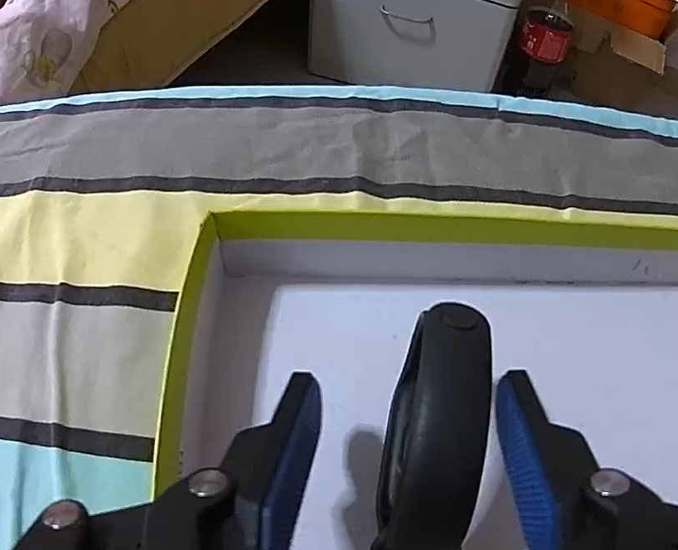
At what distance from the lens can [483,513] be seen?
13.4 centimetres

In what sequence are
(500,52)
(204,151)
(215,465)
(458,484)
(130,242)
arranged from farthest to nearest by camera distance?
(500,52) → (204,151) → (130,242) → (215,465) → (458,484)

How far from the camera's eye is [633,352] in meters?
0.163

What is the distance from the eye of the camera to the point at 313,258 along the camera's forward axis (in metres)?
0.166

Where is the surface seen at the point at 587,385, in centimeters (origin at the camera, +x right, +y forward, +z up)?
(8.3, 15.6, -3.9)

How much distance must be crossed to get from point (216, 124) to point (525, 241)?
0.141 meters

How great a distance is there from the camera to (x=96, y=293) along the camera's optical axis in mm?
169

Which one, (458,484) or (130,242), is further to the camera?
(130,242)

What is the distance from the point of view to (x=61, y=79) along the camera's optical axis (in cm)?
42.8

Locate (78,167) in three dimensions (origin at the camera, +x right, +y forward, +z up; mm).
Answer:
(-116, 201, 45)

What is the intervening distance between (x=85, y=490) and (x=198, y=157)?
0.447 ft

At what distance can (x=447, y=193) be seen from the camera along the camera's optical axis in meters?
0.202

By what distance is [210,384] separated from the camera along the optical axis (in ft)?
0.491

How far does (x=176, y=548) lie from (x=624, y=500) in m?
0.070

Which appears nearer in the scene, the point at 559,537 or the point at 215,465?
the point at 559,537

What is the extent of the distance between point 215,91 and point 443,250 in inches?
5.50

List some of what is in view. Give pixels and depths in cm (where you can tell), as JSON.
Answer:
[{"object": "shallow white tray", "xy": [621, 264], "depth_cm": 17.0}, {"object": "black band", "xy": [434, 430]}]

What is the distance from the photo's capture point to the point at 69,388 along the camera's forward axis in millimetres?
150
